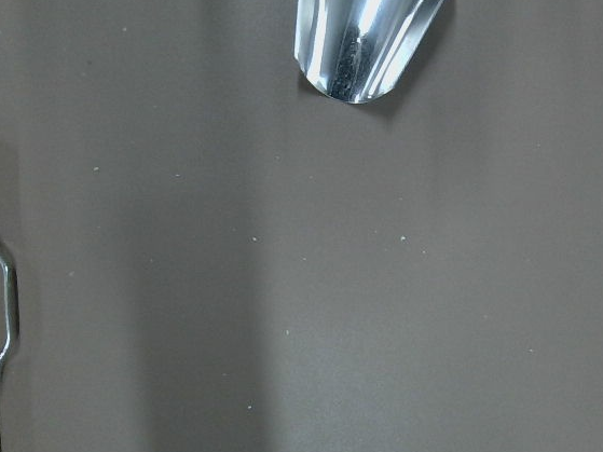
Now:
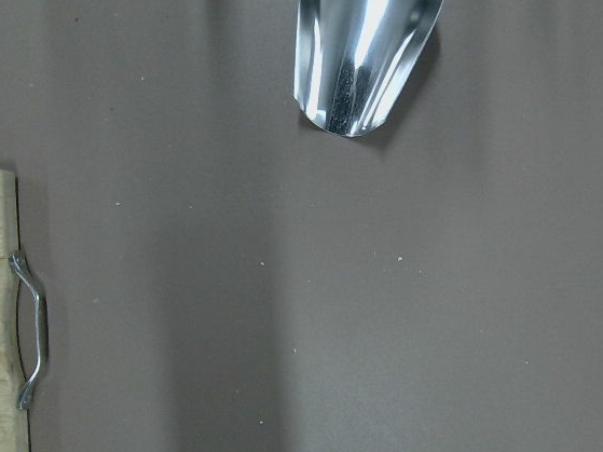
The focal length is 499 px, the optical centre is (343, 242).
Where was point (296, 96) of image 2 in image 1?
[296, 55]
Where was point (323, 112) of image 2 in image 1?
[324, 79]
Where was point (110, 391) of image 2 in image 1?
[86, 371]
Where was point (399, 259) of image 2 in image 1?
[402, 238]
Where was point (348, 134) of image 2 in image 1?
[352, 101]
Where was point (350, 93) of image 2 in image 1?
[355, 56]
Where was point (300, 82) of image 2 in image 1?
[302, 40]
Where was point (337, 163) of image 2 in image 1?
[338, 132]
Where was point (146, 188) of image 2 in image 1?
[127, 152]
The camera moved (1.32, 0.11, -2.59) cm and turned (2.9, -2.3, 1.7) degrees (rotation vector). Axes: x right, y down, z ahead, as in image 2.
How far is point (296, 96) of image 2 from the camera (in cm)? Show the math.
In image 1: (296, 55)
Lens distortion: small
Without the rotation = (296, 55) rotated by (-2.9, 2.3, -1.7) degrees = (312, 85)
Disparity in x = 312 - 296 = 16 px
Pixels from centre = 312 - 343 = -31 px
Depth = (focal length * move right - pixels from centre * move ahead) / disparity = (499 * 1.32 - (-31) * (-2.59)) / 16 = (658.68 - 80.29) / 16 = 578.39 / 16 = 36.1 cm
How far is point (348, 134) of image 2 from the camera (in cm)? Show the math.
In image 1: (352, 101)
Lens distortion: small
Without the rotation = (352, 101) rotated by (-2.9, 2.3, -1.7) degrees = (368, 127)
Disparity in x = 368 - 348 = 20 px
Pixels from centre = 368 - 343 = 25 px
Depth = (focal length * move right - pixels from centre * move ahead) / disparity = (499 * 1.32 - 25 * (-2.59)) / 20 = (658.68 - (-64.75)) / 20 = 723.43 / 20 = 36.2 cm
